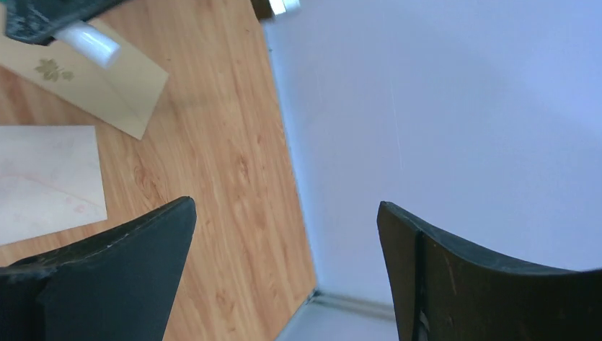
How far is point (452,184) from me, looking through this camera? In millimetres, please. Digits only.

576

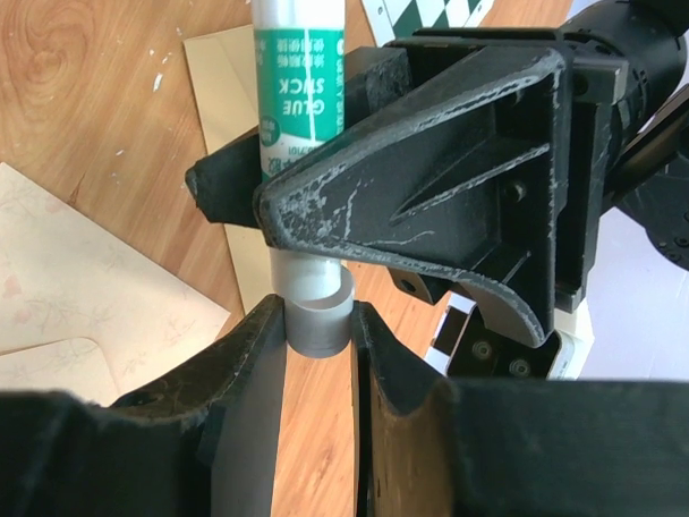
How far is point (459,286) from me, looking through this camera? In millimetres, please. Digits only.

196

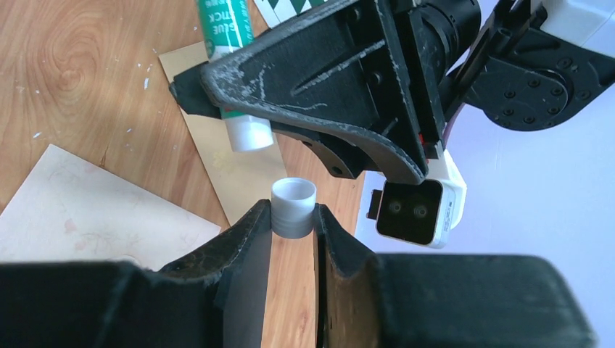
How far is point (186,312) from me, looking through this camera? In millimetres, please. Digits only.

50

